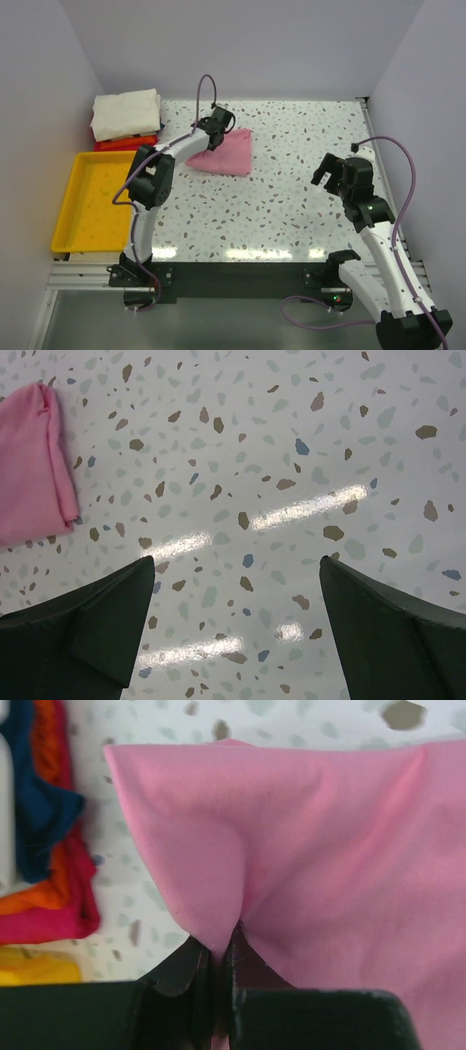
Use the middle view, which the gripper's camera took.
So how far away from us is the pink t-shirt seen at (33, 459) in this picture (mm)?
I'd estimate 401 millimetres.

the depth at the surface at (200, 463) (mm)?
About 344 millimetres.

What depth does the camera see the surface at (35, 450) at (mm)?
Estimated at 401 millimetres.

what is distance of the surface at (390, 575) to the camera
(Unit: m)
About 0.284 metres from the camera.

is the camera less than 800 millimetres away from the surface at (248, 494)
Yes

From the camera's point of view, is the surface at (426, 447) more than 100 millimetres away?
Yes

